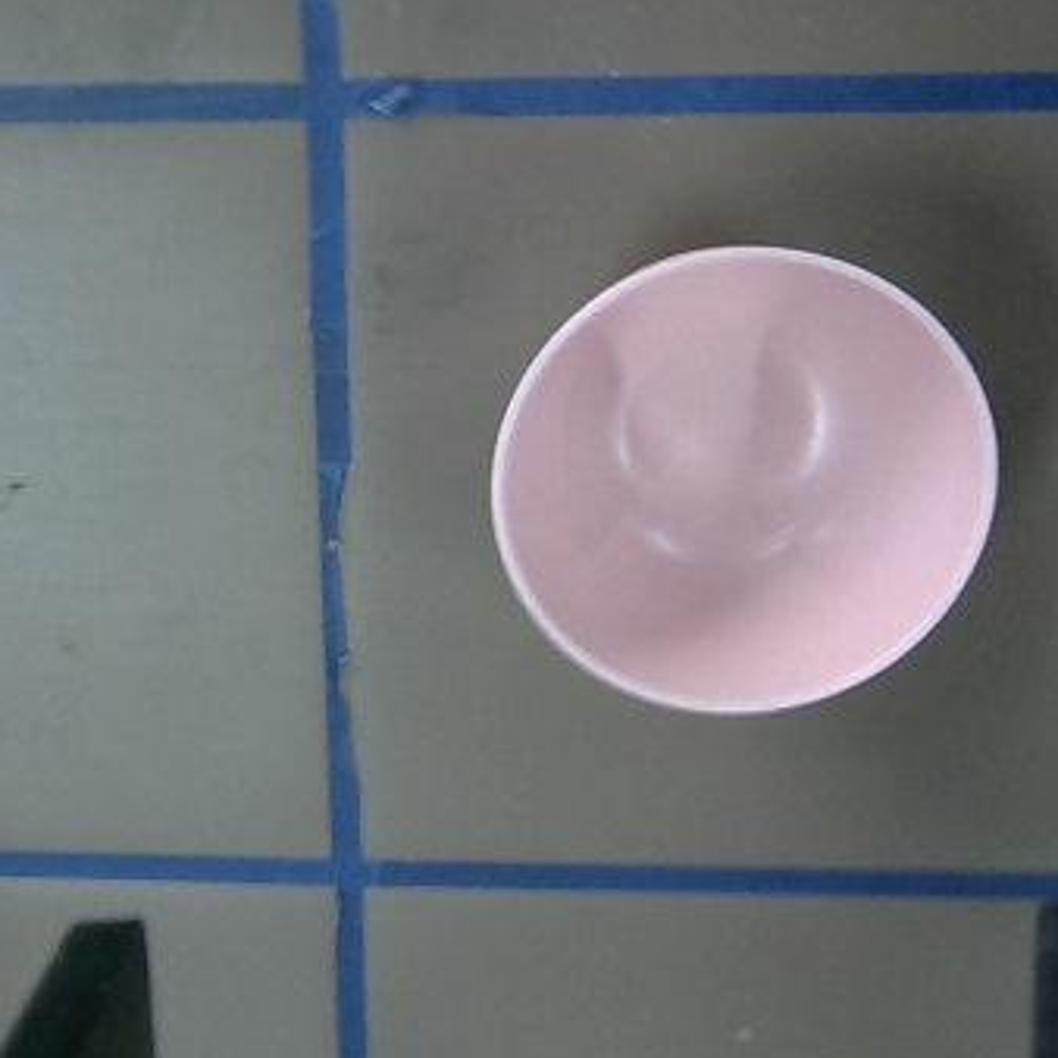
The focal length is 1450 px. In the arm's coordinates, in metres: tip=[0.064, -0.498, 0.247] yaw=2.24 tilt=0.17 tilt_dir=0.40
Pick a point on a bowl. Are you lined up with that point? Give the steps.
Bowl: pixel (743, 467)
Spot straight below the gripper: (565, 423)
Error right in the picture ≈ 0.048 m
Error up in the picture ≈ -0.019 m
Picture right, in the arm's axes = (cos(yaw), sin(yaw)) = (cos(2.24), sin(2.24)) = (-0.620, 0.784)
Picture up, in the arm's axes = (-sin(yaw), cos(yaw)) = (-0.784, -0.620)
Move = error right × picture right + error up × picture up = 0.048 × (-0.620, 0.784) + (-0.019) × (-0.784, -0.620) = (-0.015, 0.049) m
Target = tip + move = (0.064, -0.498) + (-0.015, 0.049) = (0.049, -0.449) m
Distance to move = √((-0.015)² + 0.049²) = 0.051 m
Lined up (within 0.02 m)? 0.051 ≥ 0.02, so no
